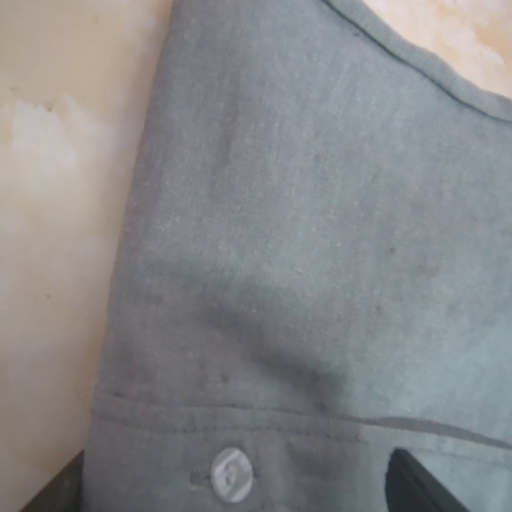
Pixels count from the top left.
What's the distance to the cloth at (376, 268) from the camera position? (Unit: cm)
10.7 cm, roughly.

What's the distance to the white button from the camera position? (Unit: cm)
8.6 cm, roughly.

For my lab report, what is the width of the white button? (Unit: cm)
Just about 1.1 cm.

